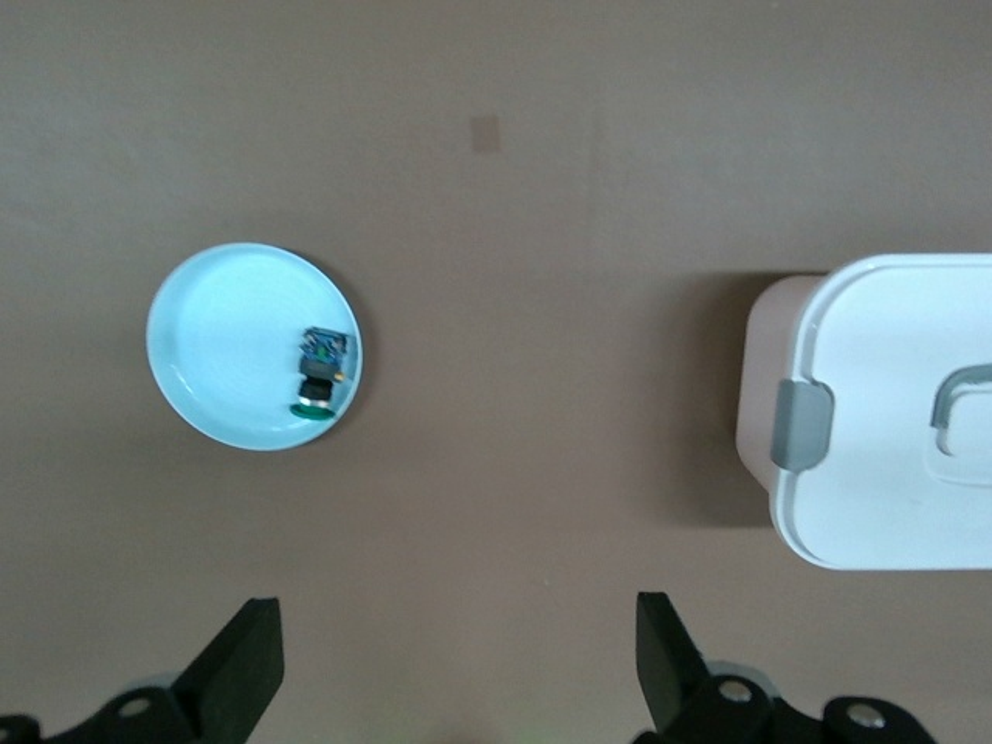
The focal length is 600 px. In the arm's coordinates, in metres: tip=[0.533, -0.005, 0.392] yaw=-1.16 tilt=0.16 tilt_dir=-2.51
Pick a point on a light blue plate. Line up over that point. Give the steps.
Light blue plate: at (233, 313)
Going straight down, the gripper lands at: (474, 342)
Error right in the picture ~ -0.212 m
Error up in the picture ~ 0.032 m
Picture right, in the arm's axes = (cos(yaw), sin(yaw)) = (cos(-1.16), sin(-1.16)) = (0.399, -0.917)
Picture up, in the arm's axes = (-sin(yaw), cos(yaw)) = (0.917, 0.399)
Move = error right * picture right + error up * picture up = -0.212 * (0.399, -0.917) + 0.032 * (0.917, 0.399) = (-0.055, 0.207) m
Target = tip + move = (0.533, -0.005) + (-0.055, 0.207) = (0.478, 0.202) m
Distance to move = sqrt((-0.055)**2 + 0.207**2) = 0.214 m
Lined up already (within 0.02 m)? 0.214 >= 0.02, so no
